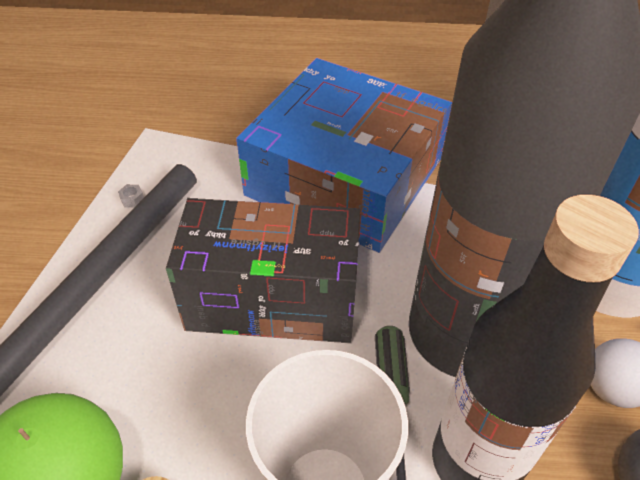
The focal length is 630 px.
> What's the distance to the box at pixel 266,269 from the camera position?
414 mm.
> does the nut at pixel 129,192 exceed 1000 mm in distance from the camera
No.
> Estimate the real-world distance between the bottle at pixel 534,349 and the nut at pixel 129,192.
404 mm.
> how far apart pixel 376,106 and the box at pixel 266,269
205 mm.
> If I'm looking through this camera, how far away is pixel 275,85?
680 mm.
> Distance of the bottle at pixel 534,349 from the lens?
275 mm.
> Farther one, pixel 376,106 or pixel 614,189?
Pixel 376,106.
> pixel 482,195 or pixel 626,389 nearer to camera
Pixel 482,195.
